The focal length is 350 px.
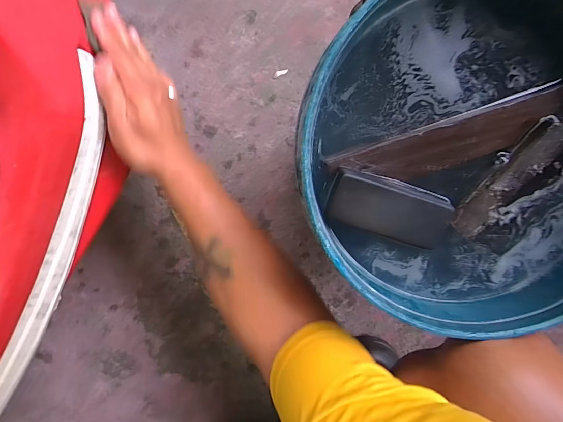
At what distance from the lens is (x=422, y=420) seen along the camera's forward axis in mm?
224

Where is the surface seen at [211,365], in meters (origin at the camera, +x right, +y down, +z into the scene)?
(-0.128, 0.288, 0.651)

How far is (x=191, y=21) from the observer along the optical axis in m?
0.549

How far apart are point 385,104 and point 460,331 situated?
20.5cm

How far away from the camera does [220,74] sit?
0.561m

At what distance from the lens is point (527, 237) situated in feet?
1.057

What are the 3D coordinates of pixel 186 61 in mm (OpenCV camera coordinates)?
(-150, -237, 557)

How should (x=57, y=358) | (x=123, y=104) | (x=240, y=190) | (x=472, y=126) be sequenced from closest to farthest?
(x=472, y=126) < (x=123, y=104) < (x=240, y=190) < (x=57, y=358)

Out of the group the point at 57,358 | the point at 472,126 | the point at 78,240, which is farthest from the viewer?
the point at 57,358

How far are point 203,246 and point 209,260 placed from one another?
0.016 metres

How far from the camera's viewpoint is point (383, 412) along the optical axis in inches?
9.45

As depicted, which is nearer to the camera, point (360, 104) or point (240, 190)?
point (360, 104)

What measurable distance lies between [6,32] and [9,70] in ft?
0.090

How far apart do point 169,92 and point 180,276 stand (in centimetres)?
31.7

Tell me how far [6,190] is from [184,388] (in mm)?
482

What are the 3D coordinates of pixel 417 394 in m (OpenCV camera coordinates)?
(0.103, 0.139, 0.258)

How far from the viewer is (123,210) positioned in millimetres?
599

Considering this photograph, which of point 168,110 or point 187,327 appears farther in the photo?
point 187,327

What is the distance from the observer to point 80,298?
2.049 ft

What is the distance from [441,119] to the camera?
30.8 cm

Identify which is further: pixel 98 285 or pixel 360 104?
pixel 98 285

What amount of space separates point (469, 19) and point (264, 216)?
397 millimetres

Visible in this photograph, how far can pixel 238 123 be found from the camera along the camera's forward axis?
22.55 inches
